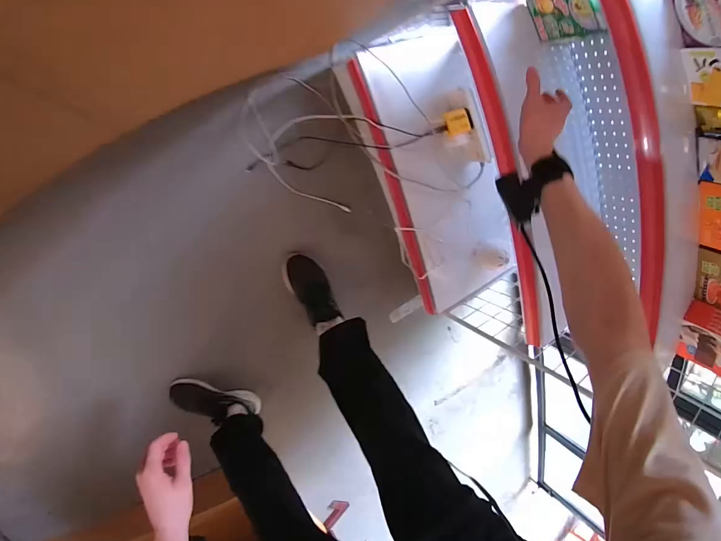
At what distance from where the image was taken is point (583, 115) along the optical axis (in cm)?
66.3

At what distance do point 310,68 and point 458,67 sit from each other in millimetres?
367

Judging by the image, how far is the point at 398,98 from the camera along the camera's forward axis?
782 mm

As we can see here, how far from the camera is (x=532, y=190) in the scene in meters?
0.41

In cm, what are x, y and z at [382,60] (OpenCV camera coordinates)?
(5.4, -47.6, 75.9)

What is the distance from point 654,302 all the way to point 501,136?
358 millimetres

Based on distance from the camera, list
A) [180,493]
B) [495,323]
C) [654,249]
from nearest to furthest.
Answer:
[180,493] < [654,249] < [495,323]

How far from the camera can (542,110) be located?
42.7 cm

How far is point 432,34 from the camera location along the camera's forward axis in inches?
31.29

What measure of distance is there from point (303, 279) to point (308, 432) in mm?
541

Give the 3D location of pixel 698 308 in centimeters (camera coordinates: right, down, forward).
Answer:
(67.0, 6.5, 51.6)

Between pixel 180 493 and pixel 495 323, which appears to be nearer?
pixel 180 493

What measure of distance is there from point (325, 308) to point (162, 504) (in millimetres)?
681

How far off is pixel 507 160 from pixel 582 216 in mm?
289

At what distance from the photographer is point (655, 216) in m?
0.37

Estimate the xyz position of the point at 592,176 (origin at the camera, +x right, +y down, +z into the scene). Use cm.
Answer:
(51.7, -21.2, 70.8)

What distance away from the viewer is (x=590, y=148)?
0.68 meters

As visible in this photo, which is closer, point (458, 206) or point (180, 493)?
point (180, 493)

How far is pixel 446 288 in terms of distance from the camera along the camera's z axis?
1.00 meters

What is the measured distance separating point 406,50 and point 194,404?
1042mm

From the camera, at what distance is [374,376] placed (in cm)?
70.4

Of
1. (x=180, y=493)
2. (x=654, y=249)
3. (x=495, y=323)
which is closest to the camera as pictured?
(x=180, y=493)
